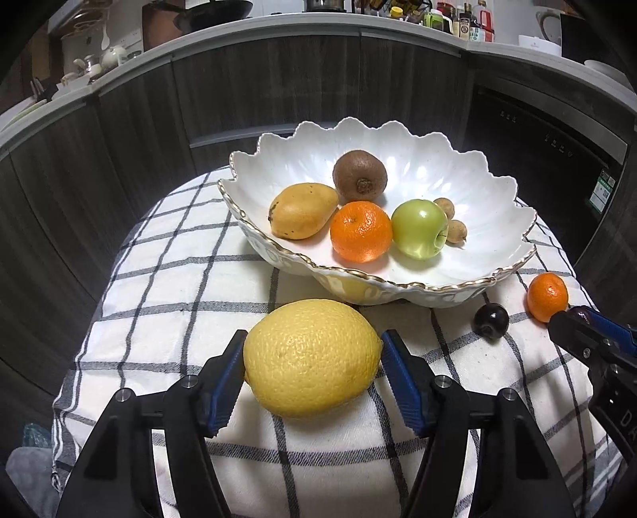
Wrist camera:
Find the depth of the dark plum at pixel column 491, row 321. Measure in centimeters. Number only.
14.0
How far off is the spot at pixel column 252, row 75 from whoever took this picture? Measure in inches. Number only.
21.7
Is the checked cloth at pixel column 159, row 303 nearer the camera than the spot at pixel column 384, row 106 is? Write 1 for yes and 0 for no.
1
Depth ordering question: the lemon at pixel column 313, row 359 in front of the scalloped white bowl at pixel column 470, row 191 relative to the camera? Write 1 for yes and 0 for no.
1
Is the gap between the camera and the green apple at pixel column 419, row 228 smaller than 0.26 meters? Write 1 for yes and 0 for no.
1
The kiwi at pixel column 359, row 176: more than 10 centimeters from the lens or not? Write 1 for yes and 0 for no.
1
